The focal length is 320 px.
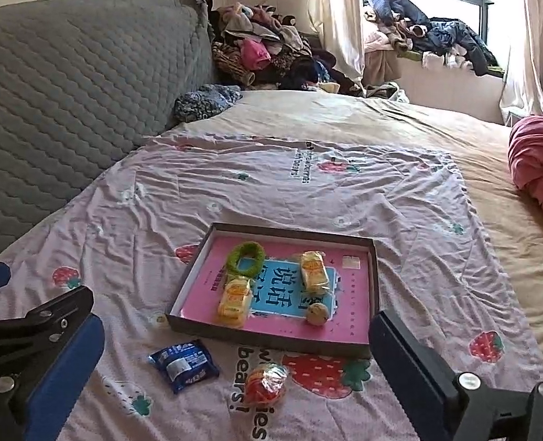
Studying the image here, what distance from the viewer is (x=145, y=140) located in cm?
108.1

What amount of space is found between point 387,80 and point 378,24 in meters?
0.51

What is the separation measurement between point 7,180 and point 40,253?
0.771ft

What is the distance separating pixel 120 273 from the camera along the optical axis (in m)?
0.53

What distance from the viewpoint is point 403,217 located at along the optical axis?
0.65m

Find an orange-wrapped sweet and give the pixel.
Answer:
(265,383)

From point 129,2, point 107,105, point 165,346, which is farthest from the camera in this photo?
point 129,2

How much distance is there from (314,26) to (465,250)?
2291 mm

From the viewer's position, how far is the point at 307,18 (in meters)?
2.21

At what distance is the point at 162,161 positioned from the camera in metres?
0.88

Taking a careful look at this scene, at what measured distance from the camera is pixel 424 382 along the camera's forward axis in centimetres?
7.3

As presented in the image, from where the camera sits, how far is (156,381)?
0.37m

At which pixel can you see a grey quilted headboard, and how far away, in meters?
(6, 91), 0.545 meters

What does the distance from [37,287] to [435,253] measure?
759 millimetres

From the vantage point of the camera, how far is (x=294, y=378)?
38.5 centimetres

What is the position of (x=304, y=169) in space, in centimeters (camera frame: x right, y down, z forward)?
(8.7, -13.4, 84.2)

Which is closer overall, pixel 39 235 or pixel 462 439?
pixel 462 439

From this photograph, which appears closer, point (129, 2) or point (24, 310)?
point (24, 310)

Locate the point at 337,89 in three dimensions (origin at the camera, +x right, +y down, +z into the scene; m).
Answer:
(0.438, -0.839, 1.934)
